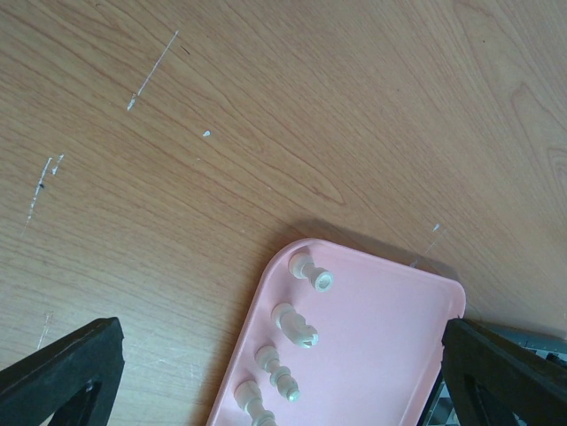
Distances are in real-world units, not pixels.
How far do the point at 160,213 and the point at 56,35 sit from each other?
0.092 meters

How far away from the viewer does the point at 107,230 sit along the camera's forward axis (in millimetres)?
178

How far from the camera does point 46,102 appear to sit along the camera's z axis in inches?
6.05

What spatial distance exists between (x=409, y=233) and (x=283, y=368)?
0.146m

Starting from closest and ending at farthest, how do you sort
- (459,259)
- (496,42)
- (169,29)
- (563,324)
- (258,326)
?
1. (169,29)
2. (258,326)
3. (496,42)
4. (459,259)
5. (563,324)

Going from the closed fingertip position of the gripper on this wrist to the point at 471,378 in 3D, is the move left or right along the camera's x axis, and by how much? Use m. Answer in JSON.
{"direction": "right", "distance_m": 0.044}

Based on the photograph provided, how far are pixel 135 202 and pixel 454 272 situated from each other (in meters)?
0.285

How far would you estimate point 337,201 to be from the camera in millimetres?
241

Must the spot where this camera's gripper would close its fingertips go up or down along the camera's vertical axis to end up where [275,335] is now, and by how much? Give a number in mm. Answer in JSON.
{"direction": "down", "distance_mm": 49}

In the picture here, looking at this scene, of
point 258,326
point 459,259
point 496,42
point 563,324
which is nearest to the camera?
point 258,326

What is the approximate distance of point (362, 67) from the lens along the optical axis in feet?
0.737

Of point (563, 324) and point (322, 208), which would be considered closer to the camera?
point (322, 208)

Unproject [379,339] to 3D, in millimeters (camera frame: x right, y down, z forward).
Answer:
(85, 106, 295)

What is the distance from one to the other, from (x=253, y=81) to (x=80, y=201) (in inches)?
4.37

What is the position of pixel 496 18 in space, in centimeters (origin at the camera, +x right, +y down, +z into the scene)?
(17.0, -15.5, 27.0)

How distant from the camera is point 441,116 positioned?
26.8cm

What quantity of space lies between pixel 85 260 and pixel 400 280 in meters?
0.231

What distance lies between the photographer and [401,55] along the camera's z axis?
9.32 inches

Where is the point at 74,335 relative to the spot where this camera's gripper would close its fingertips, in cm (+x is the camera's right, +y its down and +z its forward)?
(-4.8, -0.6, -1.6)

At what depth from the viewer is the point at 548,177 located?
360 mm

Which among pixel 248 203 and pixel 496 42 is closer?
pixel 248 203

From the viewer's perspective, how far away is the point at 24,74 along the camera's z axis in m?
0.148

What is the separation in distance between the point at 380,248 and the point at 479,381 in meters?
0.198

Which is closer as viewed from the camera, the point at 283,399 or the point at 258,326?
the point at 258,326

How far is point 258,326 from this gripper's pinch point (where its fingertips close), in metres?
0.144

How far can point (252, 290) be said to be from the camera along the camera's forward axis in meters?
0.227

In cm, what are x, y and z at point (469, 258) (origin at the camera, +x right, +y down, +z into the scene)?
(18.1, 4.2, 32.9)
